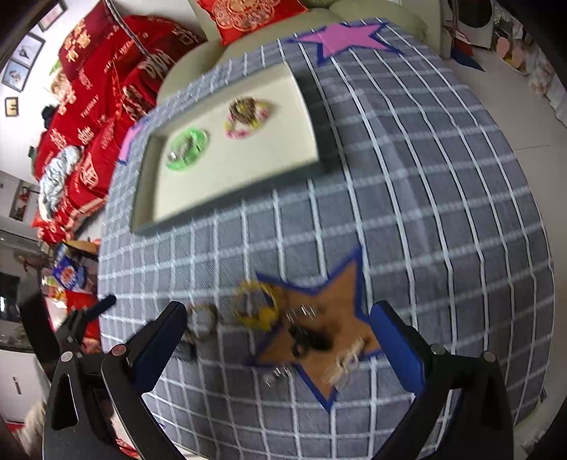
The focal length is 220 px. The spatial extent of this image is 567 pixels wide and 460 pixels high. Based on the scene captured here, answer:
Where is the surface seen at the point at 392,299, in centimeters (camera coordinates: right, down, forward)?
(9.9, 4.9, 16.4)

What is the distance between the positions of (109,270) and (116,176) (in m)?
0.25

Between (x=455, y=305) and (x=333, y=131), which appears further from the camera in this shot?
(x=333, y=131)

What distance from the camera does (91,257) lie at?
2.111 feet

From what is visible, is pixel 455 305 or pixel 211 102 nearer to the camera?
pixel 455 305

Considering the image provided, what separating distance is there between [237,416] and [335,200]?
264 mm

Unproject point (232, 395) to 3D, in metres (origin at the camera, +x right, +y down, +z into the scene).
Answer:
(-0.051, 0.174, 0.198)

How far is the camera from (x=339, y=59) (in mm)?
244

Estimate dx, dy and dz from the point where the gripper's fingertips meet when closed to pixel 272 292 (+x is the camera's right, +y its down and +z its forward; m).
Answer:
(-0.006, 0.011, 0.071)

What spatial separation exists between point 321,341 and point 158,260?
0.25 m

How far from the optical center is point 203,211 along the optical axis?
0.25m

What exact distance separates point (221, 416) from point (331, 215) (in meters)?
0.27

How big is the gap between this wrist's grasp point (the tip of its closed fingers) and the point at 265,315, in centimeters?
7.8

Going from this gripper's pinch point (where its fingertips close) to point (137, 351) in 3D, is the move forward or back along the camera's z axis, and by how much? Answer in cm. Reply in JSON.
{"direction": "back", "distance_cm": 6.7}

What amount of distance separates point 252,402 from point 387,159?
0.29 metres

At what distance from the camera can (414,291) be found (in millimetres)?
157

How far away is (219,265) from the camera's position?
23.8 cm

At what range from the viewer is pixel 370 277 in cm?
17.6

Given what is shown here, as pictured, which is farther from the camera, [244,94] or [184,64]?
[184,64]

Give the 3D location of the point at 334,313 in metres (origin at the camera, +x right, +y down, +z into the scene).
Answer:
(0.050, 0.063, 0.181)

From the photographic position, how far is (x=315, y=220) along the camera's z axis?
0.21 metres

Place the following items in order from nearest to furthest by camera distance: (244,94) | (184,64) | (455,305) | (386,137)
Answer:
(455,305)
(386,137)
(244,94)
(184,64)

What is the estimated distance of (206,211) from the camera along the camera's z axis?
0.826 feet

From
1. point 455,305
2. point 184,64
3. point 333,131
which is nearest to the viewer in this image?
point 455,305

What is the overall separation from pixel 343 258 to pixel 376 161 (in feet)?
0.34

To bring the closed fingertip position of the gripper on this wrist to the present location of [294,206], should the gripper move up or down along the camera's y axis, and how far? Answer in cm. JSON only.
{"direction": "up", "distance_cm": 7.2}

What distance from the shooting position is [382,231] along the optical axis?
0.18 m
